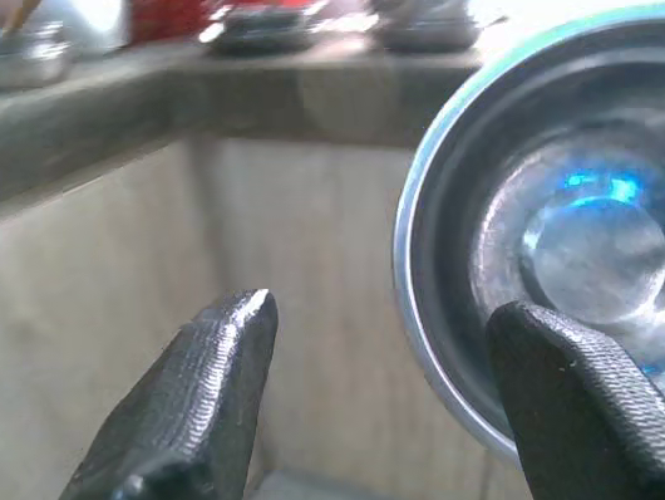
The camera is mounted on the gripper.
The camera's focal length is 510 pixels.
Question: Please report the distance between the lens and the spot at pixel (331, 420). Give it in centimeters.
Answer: 90.5 cm, roughly.

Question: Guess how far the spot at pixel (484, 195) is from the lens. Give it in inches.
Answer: I'd estimate 7.5 in.

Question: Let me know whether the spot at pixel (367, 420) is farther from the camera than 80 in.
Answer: Nope

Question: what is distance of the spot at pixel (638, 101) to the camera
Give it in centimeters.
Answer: 17.3 cm or so.

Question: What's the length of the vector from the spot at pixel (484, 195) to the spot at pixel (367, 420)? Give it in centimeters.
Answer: My estimate is 73.5 cm.

